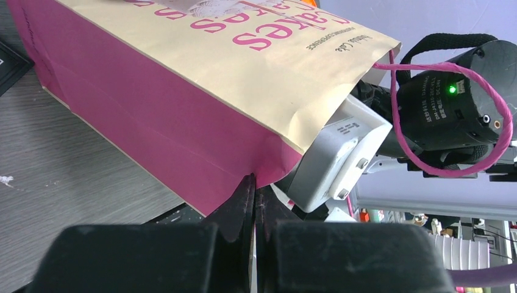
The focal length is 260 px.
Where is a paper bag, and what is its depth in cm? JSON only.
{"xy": [210, 94], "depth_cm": 12.5}
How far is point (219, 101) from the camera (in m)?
0.124
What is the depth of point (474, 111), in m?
0.135
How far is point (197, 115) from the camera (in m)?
0.140
